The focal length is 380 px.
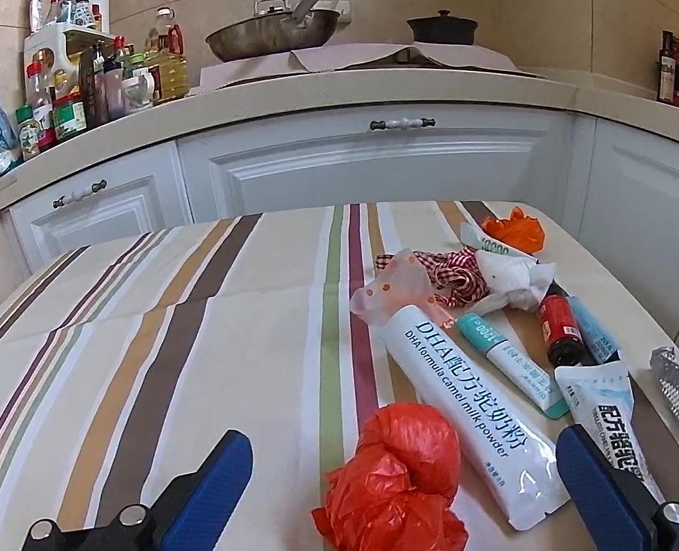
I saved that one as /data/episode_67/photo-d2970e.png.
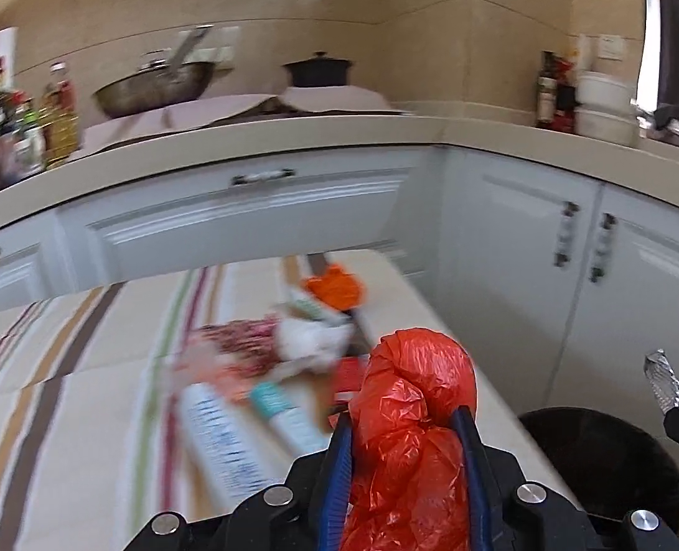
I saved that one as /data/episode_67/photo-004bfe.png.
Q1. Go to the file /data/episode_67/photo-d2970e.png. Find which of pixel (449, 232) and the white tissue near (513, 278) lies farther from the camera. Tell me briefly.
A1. Pixel (449, 232), it's more distant.

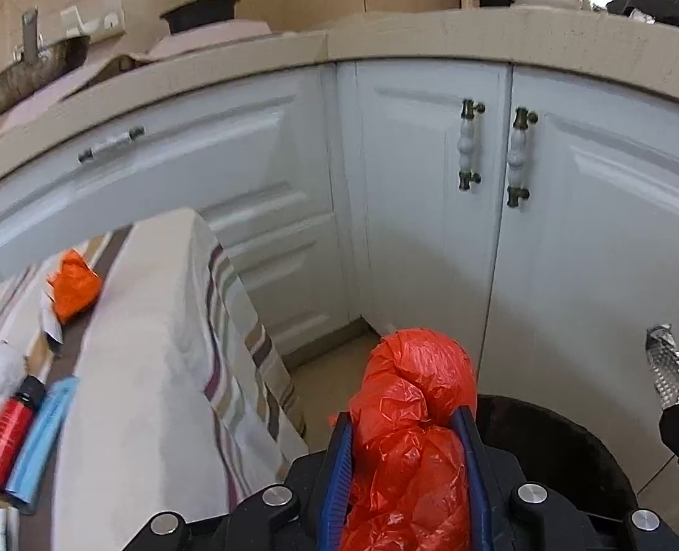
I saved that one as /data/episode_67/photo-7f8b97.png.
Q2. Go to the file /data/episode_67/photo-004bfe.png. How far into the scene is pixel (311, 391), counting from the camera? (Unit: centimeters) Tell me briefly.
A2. Roughly 25.9 cm.

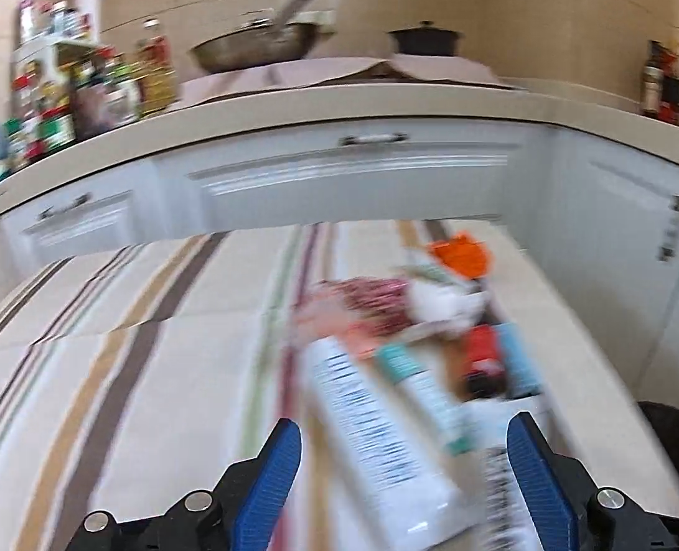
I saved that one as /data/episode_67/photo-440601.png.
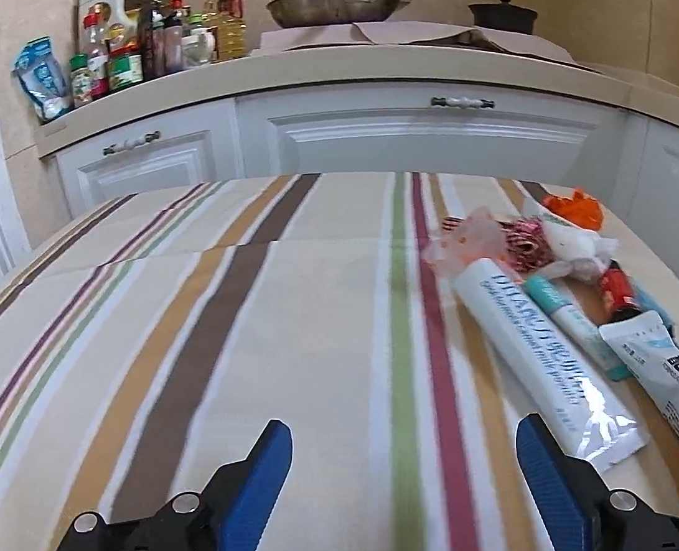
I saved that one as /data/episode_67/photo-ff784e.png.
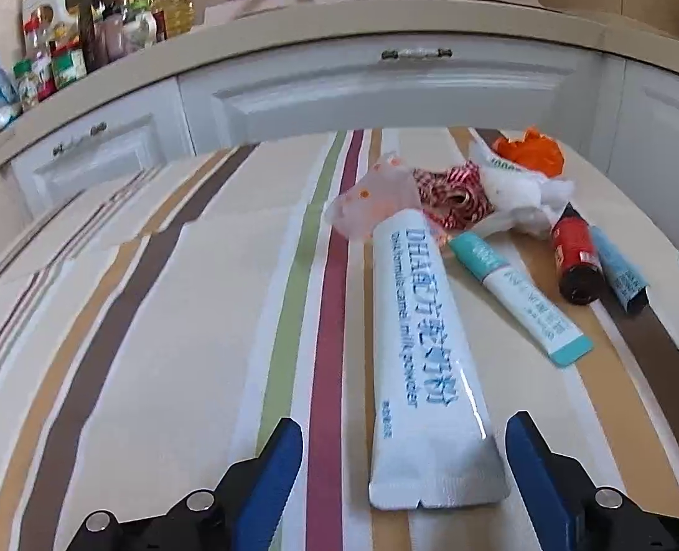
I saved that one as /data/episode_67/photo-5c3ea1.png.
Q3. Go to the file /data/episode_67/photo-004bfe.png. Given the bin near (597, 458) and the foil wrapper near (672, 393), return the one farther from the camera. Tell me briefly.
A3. It would be the bin.

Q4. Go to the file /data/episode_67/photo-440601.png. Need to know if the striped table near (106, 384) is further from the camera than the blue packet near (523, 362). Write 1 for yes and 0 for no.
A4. 1

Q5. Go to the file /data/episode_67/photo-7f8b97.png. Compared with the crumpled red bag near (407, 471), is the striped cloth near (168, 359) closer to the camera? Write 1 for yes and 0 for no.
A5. 0

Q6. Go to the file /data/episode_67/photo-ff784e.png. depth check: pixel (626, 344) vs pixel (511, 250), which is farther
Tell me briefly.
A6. Probably pixel (511, 250).

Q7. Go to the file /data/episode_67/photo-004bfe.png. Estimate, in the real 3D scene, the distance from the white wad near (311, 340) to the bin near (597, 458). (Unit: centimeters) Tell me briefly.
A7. The distance is about 45.2 cm.

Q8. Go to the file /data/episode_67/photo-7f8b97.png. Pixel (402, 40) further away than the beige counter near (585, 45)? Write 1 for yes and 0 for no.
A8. 1

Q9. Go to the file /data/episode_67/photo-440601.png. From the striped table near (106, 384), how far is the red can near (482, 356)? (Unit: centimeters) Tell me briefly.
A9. That's roughly 28.3 cm.

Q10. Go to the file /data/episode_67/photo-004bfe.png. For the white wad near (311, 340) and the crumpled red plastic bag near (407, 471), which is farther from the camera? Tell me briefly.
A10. The white wad, by depth.

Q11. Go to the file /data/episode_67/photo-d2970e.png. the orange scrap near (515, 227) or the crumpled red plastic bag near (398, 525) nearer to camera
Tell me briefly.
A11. The crumpled red plastic bag is in front.

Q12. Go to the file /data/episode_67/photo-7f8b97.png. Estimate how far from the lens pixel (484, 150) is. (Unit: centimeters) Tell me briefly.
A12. 42.3 cm.

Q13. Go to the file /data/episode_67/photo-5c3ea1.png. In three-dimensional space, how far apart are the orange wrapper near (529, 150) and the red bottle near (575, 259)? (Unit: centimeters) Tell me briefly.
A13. It comes to 14.0 cm.

